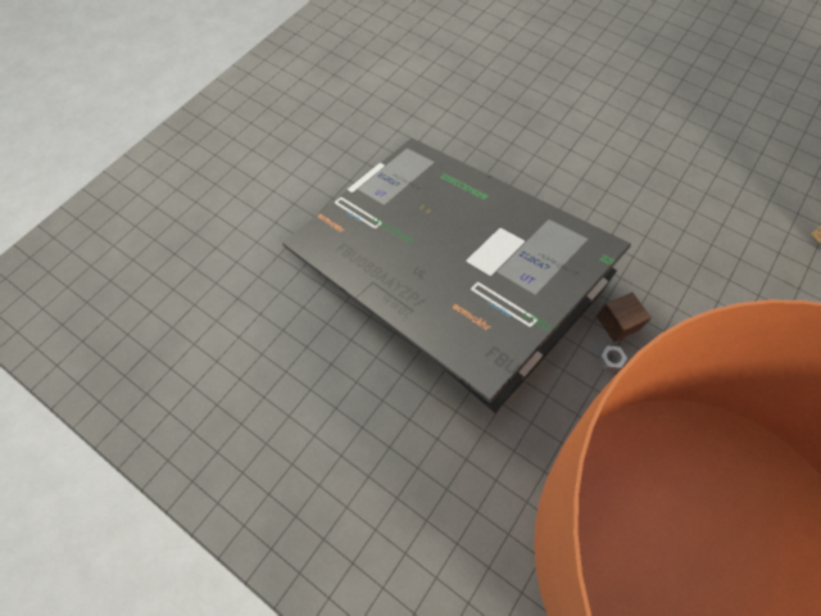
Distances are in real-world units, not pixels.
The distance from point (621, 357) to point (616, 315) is 2.5 cm.
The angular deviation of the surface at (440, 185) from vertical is 77 degrees.
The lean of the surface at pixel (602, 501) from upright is 90 degrees.
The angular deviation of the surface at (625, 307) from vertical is 90 degrees.
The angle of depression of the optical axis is 64 degrees.
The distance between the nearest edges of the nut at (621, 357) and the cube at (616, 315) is 0.5 cm.
